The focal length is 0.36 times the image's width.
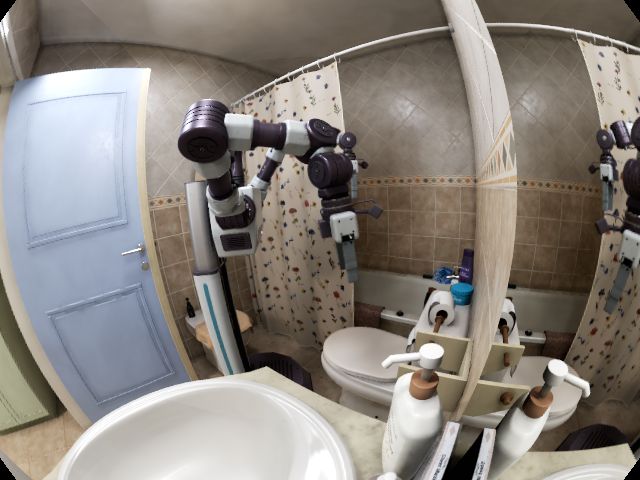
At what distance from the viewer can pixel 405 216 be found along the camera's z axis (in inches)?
70.82

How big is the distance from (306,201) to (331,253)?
0.343m

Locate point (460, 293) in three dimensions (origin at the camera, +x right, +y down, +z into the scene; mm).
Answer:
(537, 205, 765)

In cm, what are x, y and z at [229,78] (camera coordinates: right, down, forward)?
(-77.5, -138.2, 155.9)

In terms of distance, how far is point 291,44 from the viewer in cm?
142.2

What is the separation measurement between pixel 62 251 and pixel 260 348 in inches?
61.28

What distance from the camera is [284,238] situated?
1.536 meters

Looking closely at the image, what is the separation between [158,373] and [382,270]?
192.2 centimetres

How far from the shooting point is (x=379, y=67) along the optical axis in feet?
5.196

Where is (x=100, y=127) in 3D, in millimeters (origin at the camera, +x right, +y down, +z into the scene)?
(-1099, -563, 697)

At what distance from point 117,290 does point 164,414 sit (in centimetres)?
91.3

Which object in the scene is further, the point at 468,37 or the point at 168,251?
the point at 168,251

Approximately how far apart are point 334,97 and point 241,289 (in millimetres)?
1635

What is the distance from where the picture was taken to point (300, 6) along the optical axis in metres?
0.955

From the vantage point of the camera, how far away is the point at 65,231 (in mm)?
633

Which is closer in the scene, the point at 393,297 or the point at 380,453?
the point at 380,453

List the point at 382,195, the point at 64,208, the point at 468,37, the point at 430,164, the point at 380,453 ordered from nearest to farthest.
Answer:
the point at 380,453, the point at 468,37, the point at 64,208, the point at 430,164, the point at 382,195

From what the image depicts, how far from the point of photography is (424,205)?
5.525ft

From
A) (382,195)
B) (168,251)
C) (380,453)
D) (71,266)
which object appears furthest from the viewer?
(382,195)

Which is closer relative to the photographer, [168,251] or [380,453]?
[380,453]

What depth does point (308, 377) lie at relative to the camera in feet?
3.748

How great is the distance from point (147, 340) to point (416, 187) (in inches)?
83.39

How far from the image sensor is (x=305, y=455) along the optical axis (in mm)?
250
